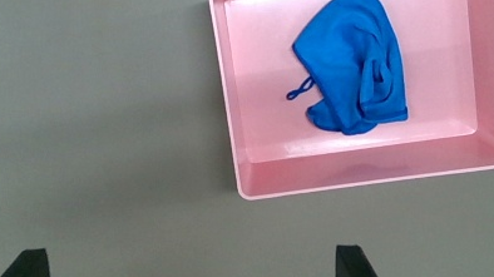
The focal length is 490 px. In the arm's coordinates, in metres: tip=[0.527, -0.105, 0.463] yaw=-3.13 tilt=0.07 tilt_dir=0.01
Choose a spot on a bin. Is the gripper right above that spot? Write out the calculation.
Bin: pixel (373, 178)
Going straight down, the gripper lands at: (237, 83)
Gap right in the picture ≈ 0.155 m
Gap up in the picture ≈ -0.100 m
Picture right, in the arm's axes = (cos(yaw), sin(yaw)) = (cos(-3.13), sin(-3.13)) = (-1.000, -0.012)
Picture up, in the arm's axes = (-sin(yaw), cos(yaw)) = (0.012, -1.000)
Move = gap right × picture right + gap up × picture up = 0.155 × (-1.000, -0.012) + (-0.100) × (0.012, -1.000) = (-0.156, 0.098) m
New position = tip + move = (0.527, -0.105) + (-0.156, 0.098) = (0.371, -0.007) m
Distance to move = √((-0.156)² + 0.098²) = 0.184 m
Lined up (within 0.02 m)? 0.184 ≥ 0.02, so no
